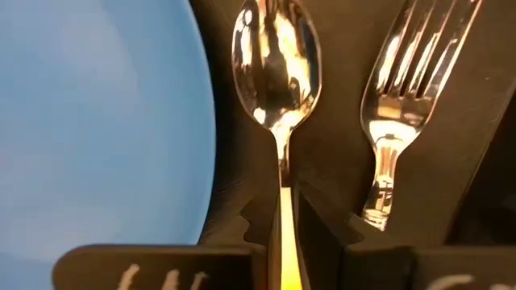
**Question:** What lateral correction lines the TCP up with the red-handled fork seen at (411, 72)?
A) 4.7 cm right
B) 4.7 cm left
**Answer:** A)

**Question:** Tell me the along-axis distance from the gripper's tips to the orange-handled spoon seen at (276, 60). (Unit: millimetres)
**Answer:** 12 mm

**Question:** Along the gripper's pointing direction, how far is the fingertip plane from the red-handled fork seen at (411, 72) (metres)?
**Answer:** 0.007 m

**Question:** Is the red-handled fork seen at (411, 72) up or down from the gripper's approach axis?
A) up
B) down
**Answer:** A)

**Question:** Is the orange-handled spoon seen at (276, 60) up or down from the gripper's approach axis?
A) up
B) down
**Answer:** A)

